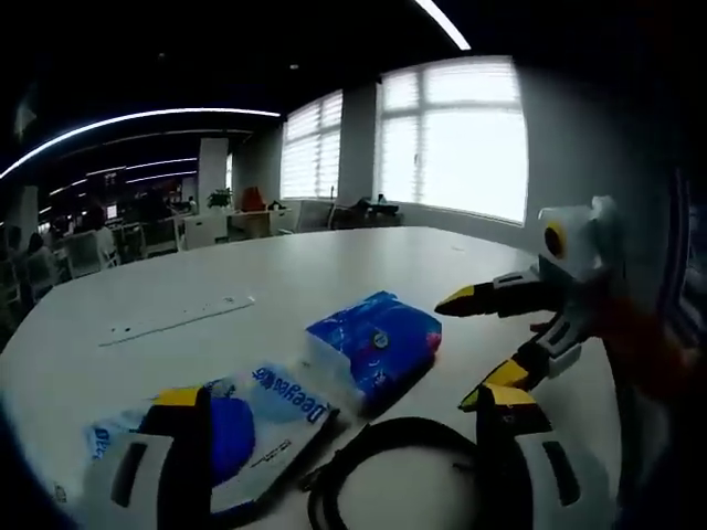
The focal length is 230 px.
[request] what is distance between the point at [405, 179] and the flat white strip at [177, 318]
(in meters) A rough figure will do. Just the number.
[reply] 2.55
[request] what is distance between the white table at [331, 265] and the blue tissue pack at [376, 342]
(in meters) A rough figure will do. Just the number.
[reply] 0.42
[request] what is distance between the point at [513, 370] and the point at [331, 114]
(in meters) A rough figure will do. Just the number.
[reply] 3.93
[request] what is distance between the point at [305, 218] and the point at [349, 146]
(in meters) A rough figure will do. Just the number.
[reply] 1.29
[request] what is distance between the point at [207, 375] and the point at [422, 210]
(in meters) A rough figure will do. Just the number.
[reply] 2.39
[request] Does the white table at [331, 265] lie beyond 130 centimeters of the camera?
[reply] no
